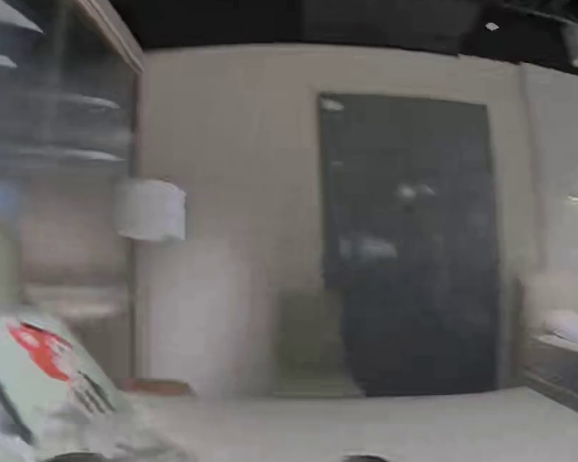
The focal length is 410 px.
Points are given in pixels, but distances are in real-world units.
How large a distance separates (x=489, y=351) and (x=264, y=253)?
1929mm

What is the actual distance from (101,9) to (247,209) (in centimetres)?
172.4

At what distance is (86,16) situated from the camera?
2105mm

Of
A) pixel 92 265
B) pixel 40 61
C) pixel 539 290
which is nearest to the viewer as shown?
pixel 40 61

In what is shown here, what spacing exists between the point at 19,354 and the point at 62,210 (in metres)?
1.226

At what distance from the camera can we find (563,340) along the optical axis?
2.426 m

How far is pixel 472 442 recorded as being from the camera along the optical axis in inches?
35.63

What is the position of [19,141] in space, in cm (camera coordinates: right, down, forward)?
(-112.0, -42.0, 146.7)

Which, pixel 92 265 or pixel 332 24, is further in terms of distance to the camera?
pixel 332 24

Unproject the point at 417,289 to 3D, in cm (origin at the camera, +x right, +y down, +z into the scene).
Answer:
(96.9, 41.6, 296.1)

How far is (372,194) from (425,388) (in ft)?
4.970

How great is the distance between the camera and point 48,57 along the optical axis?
1.697 m

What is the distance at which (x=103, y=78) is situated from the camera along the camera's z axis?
2.408 meters

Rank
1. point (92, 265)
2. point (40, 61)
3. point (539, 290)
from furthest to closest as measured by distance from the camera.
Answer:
point (539, 290)
point (92, 265)
point (40, 61)

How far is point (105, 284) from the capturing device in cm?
234.8

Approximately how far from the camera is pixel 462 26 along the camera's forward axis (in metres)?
2.791

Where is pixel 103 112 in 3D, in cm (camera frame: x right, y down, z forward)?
(-116.6, -79.8, 240.2)

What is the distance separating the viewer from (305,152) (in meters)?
3.044

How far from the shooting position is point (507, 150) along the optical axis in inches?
122.61

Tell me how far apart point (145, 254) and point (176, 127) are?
1.015m

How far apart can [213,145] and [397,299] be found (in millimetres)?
1779

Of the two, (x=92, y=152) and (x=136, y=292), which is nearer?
(x=92, y=152)

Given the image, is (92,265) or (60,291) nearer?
(60,291)
